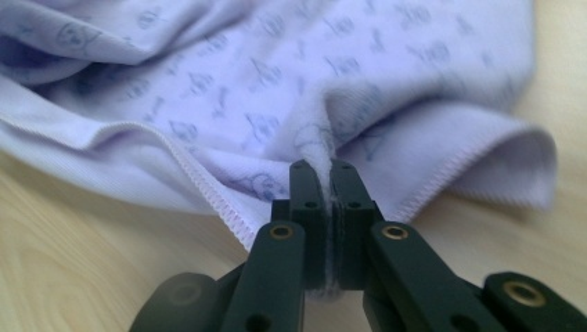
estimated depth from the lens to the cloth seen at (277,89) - 19 centimetres
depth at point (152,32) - 23 centimetres
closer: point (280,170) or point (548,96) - point (280,170)
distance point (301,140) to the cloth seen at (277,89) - 6 centimetres
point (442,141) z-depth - 14 centimetres
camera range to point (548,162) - 14 centimetres
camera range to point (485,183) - 15 centimetres
